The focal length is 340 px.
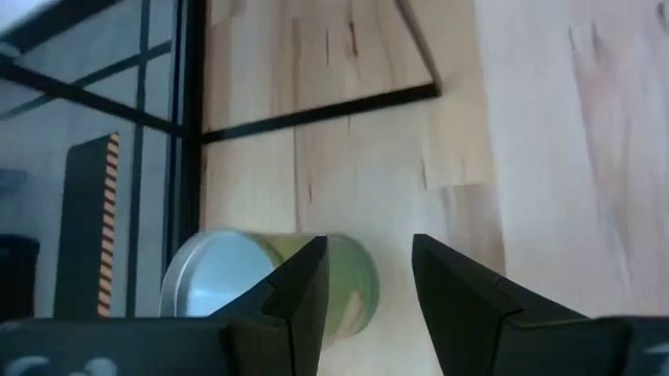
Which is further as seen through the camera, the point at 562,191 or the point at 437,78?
the point at 437,78

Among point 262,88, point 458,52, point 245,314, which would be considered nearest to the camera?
point 245,314

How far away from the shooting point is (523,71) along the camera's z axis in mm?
182

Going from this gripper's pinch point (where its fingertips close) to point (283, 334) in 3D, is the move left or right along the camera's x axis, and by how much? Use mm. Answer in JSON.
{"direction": "left", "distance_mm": 19}

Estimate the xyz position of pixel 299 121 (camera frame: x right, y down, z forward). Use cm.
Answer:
(-2.8, -5.0, 24.4)

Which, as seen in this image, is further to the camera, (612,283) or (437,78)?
(437,78)

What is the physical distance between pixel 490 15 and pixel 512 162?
88 mm

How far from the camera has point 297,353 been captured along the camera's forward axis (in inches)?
2.50

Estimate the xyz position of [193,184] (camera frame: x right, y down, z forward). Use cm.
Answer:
(-11.8, -0.6, 27.8)

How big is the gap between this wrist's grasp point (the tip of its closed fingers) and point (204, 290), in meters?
0.07

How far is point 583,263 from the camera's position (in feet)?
0.52

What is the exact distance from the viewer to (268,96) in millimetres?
260

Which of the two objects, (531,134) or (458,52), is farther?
(458,52)

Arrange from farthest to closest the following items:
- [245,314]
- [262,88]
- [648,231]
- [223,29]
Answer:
[223,29]
[262,88]
[648,231]
[245,314]

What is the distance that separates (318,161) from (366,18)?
0.10 m

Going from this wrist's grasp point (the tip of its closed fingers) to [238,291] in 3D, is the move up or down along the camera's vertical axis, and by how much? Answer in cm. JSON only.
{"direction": "down", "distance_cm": 2.0}

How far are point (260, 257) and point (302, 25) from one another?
196mm

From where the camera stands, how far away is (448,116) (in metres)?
0.20

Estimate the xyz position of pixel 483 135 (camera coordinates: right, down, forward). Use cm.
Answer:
(8.1, -3.1, 18.7)

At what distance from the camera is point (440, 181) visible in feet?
0.64

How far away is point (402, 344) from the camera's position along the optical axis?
0.628 feet

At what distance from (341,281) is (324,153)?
9.6cm

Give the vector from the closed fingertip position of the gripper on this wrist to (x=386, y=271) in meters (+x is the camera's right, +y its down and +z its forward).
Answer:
(0.019, 0.028, 0.092)

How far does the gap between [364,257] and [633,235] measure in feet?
0.43

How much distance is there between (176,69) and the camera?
0.935 feet

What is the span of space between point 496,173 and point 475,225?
1.17 inches

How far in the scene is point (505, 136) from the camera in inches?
7.16
